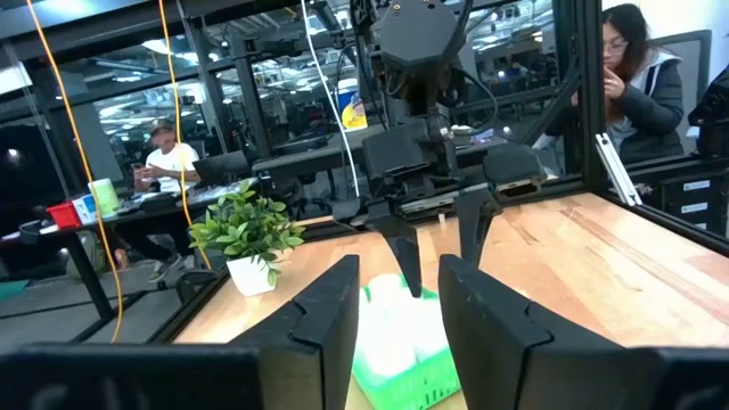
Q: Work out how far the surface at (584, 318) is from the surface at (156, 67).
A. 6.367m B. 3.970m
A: B.
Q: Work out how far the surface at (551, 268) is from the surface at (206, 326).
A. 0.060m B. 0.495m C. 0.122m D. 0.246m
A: B.
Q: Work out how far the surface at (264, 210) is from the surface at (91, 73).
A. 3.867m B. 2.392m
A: A.
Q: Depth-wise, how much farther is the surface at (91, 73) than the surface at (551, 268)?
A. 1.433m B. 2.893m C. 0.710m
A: B.
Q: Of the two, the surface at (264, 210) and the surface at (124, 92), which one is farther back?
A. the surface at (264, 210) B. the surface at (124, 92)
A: B.
